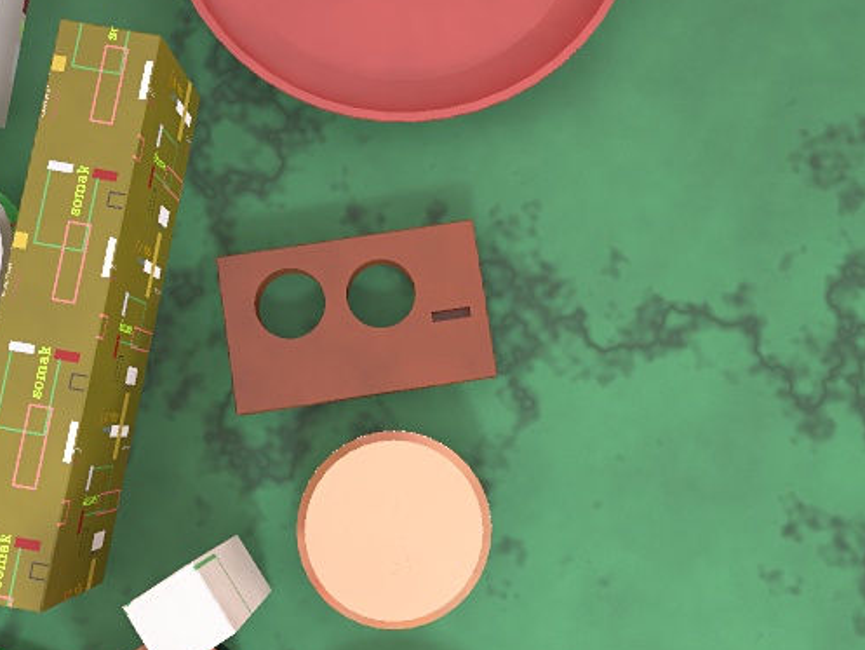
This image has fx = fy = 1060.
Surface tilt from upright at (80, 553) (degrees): 0
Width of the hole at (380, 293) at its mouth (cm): 3.2
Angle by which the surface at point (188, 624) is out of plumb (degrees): 90
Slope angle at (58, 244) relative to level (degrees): 0
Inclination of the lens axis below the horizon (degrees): 84
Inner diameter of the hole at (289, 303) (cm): 3.3
